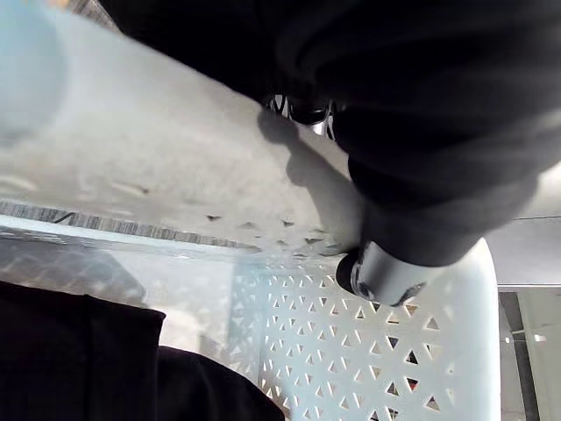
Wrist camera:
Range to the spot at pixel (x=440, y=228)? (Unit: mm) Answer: 61
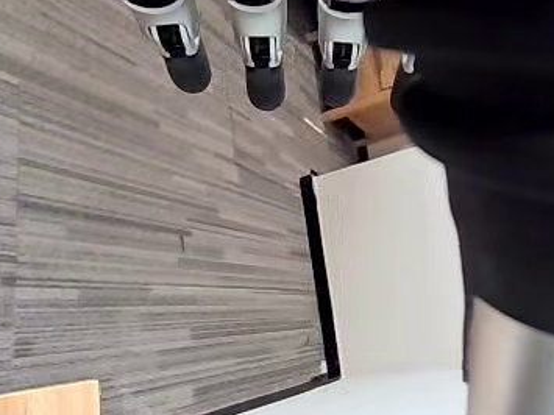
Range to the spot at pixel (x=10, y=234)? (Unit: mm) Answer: 718
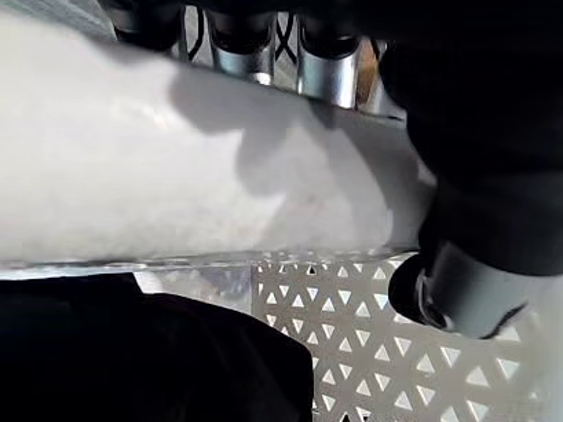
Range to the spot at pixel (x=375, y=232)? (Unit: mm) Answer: 87
